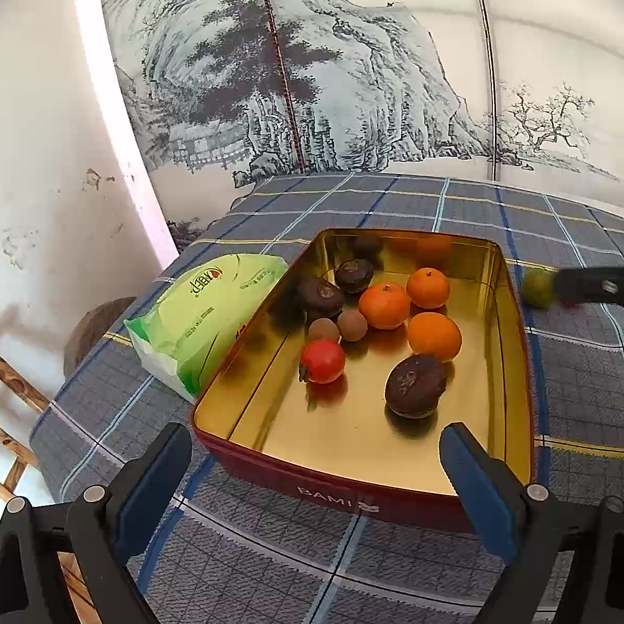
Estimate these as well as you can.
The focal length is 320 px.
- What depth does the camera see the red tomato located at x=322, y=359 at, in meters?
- It's 0.212 m away.
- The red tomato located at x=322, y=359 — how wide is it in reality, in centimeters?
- Roughly 3.0 cm.
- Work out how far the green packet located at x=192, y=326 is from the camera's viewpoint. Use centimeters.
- The green packet located at x=192, y=326 sits about 21.5 cm away.
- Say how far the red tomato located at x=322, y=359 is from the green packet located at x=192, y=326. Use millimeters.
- Close to 94 mm.
